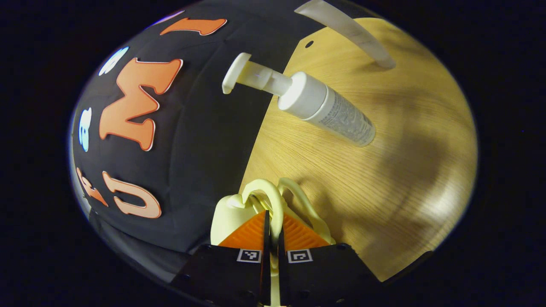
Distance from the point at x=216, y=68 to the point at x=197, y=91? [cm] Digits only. 9.8
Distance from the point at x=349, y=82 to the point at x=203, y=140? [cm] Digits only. 46.2
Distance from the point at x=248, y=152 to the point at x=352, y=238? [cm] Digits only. 47.4
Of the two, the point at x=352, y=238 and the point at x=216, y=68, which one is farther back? point at x=216, y=68
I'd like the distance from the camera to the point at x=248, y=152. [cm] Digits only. 53.3
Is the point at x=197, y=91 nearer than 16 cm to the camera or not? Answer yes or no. No.
